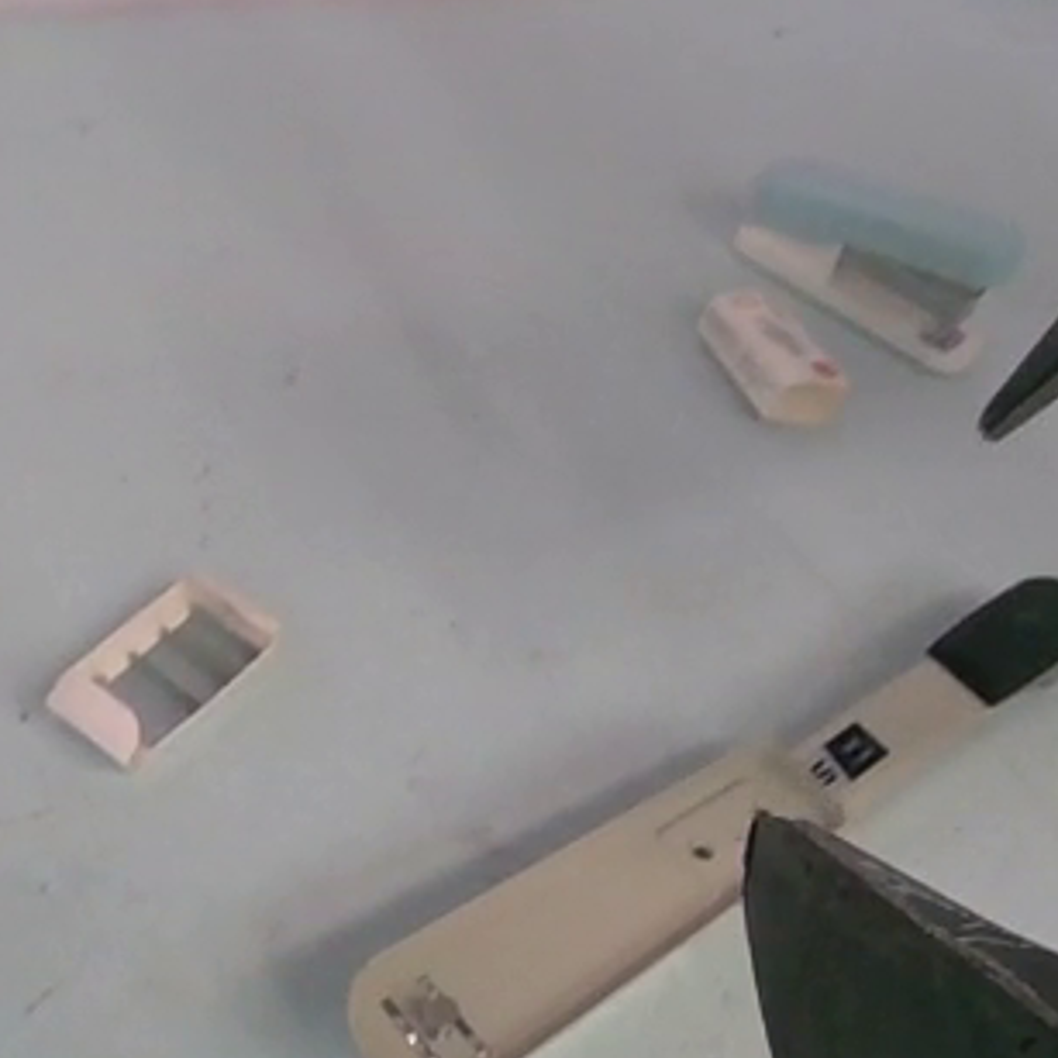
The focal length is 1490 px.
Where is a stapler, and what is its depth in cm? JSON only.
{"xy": [873, 246], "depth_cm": 56.1}
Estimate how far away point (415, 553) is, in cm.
46.3
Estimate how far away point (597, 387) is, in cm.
53.0
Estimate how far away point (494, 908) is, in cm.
35.5
